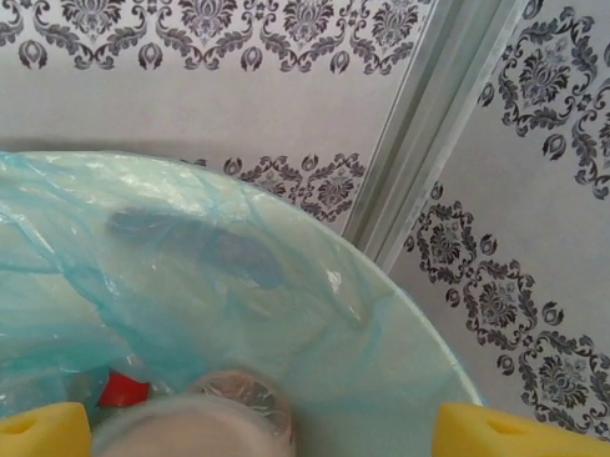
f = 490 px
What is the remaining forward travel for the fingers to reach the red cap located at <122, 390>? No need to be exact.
14cm
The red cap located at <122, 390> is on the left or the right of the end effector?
left
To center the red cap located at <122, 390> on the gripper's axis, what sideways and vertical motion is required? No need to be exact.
left: 7cm / down: 12cm
